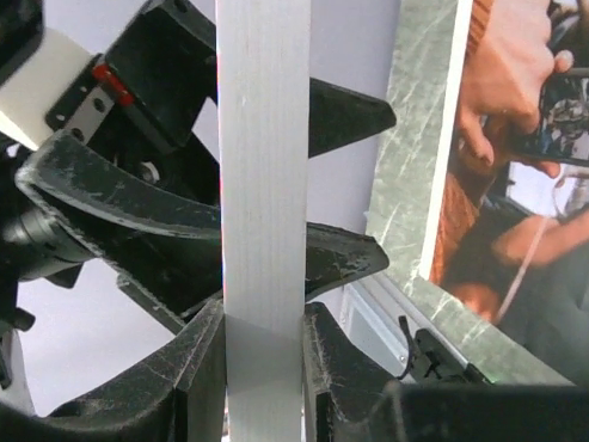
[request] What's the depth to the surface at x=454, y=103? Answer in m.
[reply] 0.533 metres.
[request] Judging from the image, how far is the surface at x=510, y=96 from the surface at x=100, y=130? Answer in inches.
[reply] 14.7 inches.
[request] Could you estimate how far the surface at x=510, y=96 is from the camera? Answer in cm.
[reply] 46.0 centimetres.
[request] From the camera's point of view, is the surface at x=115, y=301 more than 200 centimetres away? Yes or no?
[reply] No.
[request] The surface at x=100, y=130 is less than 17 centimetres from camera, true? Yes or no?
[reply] No.
